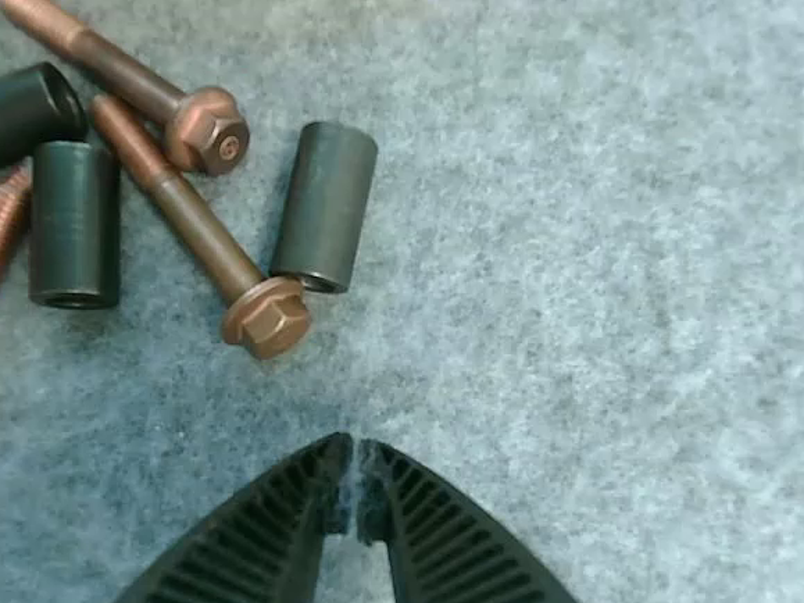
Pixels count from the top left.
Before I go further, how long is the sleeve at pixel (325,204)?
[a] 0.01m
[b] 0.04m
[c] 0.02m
[b]
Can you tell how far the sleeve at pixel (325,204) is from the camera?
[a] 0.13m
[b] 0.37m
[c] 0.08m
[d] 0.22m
[a]
